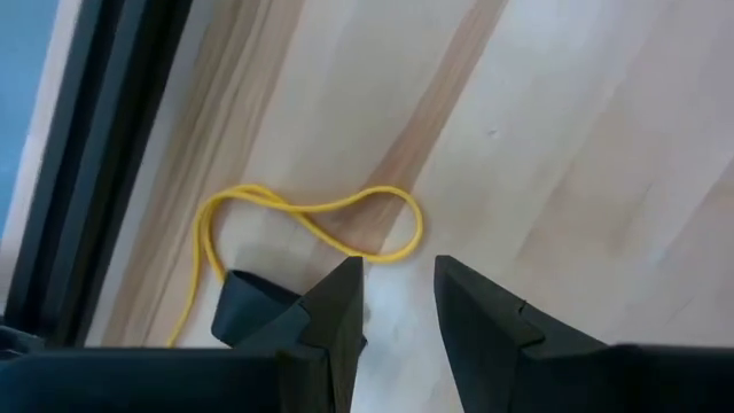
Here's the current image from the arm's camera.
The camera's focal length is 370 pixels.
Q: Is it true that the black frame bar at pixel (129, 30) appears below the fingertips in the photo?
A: no
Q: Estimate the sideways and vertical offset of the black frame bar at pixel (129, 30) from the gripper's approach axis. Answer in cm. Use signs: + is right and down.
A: -8.4, -6.8
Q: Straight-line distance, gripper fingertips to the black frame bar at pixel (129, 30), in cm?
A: 11.2
